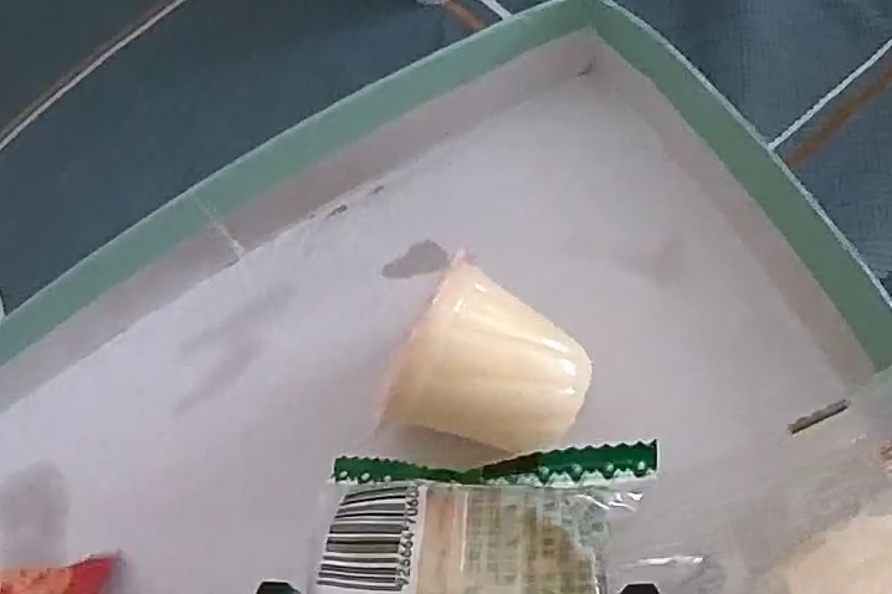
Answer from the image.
Drag the tray @ x=708, y=144 horizontally toward the nearest side edge of the frame. Which of its sides is at the front, right or left? Answer: Right
If a crop mistakenly cut the part of the tray @ x=708, y=144 out of the photo, which half was kept, right or left? Answer: Left
